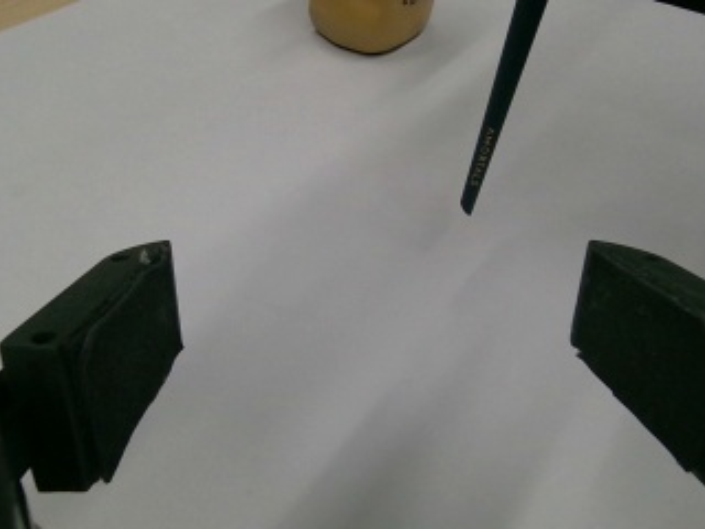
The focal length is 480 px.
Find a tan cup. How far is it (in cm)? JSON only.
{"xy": [369, 27], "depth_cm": 28.1}
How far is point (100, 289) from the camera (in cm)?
7.8
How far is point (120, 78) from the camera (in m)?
0.275
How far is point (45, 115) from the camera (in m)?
0.251
